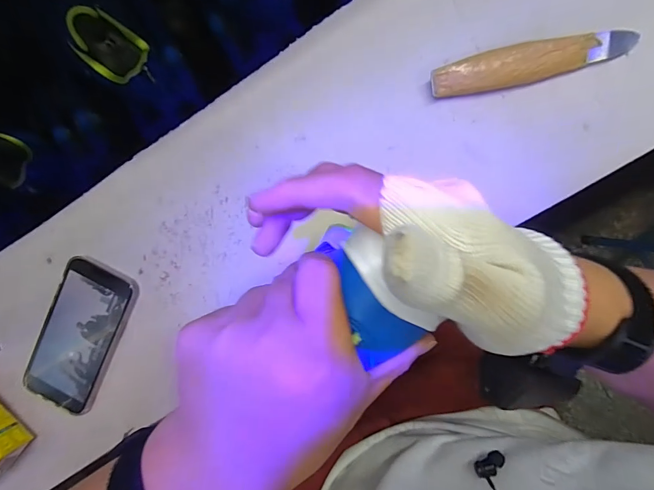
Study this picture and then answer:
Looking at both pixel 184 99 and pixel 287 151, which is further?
pixel 184 99

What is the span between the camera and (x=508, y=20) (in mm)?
339

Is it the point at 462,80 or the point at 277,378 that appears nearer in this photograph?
the point at 277,378

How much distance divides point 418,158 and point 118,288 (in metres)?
0.331

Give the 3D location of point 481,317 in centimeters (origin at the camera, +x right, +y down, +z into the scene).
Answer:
(6.0, 2.9, 14.4)

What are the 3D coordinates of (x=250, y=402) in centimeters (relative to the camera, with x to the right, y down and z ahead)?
(-3.3, 6.6, 14.6)

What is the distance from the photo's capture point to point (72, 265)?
37.0cm

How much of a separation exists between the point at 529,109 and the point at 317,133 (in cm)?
19.3

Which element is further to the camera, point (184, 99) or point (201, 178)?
point (184, 99)

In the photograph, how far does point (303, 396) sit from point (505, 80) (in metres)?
0.320

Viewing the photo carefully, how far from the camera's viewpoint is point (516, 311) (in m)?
0.144

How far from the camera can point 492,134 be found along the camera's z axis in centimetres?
34.8

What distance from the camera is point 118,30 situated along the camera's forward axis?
383mm

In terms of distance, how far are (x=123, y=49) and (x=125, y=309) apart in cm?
26.9

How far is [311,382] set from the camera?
143 millimetres

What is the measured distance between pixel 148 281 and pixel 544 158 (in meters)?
0.409

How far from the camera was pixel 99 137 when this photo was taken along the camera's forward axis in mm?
461

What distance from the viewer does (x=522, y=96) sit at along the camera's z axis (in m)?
0.343

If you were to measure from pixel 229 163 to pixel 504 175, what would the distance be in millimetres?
264

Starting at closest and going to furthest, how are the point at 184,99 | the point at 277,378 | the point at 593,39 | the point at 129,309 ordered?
1. the point at 277,378
2. the point at 593,39
3. the point at 129,309
4. the point at 184,99

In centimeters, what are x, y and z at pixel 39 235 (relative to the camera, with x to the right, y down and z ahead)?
(-31.9, -1.0, 38.5)

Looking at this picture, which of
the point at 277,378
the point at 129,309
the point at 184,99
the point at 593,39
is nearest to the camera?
the point at 277,378

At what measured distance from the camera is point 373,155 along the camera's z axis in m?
0.355
